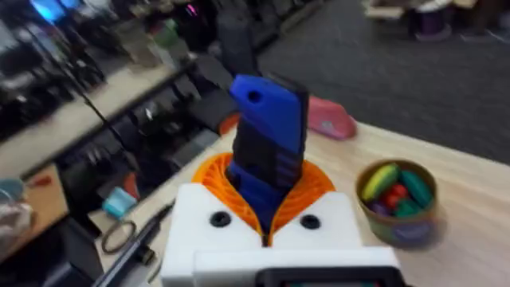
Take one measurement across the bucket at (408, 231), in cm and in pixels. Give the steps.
Actual size ≈ 16.2 cm
Edges: (396, 159), (396, 245)
Size in the image = 245 - 159 = 86 px
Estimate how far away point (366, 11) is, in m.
3.42
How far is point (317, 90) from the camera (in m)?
2.78
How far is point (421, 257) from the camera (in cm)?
51.3
